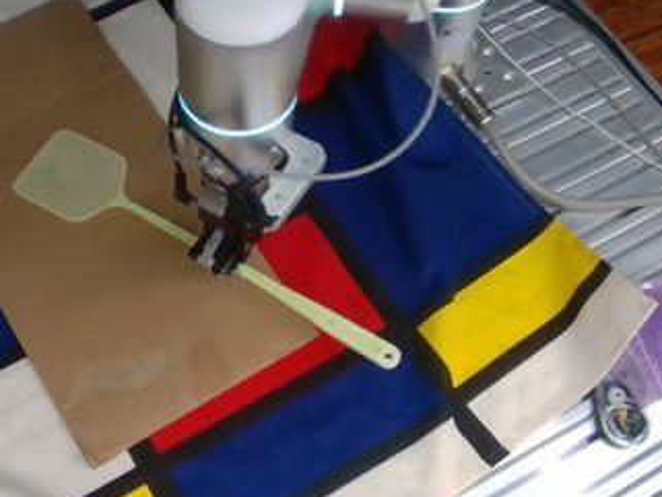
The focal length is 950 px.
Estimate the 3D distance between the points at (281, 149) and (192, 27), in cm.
17.6
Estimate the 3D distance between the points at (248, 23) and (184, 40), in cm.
6.7
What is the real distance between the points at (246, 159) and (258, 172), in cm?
2.6
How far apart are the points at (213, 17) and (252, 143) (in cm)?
15.6
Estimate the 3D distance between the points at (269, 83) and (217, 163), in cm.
11.5
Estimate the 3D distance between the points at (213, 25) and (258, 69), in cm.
5.5
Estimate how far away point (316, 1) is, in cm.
73.0
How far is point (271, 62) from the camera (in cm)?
70.5
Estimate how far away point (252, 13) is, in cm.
65.4
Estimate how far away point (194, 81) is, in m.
0.739
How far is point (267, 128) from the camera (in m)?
0.779
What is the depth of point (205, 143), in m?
0.802
